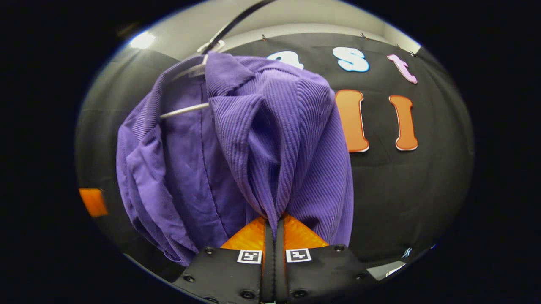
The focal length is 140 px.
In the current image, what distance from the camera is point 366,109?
0.481 m

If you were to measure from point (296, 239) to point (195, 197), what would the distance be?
0.171m

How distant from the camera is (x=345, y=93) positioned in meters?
0.508

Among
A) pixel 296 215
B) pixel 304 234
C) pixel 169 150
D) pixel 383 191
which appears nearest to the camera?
pixel 304 234

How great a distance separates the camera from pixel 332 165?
0.430 ft

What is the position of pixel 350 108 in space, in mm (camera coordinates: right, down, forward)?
(362, -245, 509)

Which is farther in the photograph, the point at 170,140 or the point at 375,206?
the point at 375,206

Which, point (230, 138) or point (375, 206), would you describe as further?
point (375, 206)

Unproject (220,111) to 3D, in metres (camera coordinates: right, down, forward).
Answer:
(-0.043, -0.042, 0.103)

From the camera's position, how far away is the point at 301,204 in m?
0.132

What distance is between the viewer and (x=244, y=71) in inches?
4.86

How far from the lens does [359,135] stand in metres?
0.507

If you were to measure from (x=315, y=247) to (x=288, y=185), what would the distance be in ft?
0.196

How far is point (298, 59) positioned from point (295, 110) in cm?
74.9

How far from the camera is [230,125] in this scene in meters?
0.098

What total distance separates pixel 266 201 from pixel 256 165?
35mm

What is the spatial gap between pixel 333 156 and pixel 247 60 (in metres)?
0.184

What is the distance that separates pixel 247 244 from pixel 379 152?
655 mm

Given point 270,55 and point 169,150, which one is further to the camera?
point 270,55

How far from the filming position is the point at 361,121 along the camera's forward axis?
0.497 meters

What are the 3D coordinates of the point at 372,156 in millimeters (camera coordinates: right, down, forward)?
(460, 7, 488)

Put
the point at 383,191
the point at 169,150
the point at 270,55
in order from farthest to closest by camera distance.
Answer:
the point at 270,55 > the point at 383,191 > the point at 169,150

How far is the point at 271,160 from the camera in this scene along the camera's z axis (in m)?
0.110
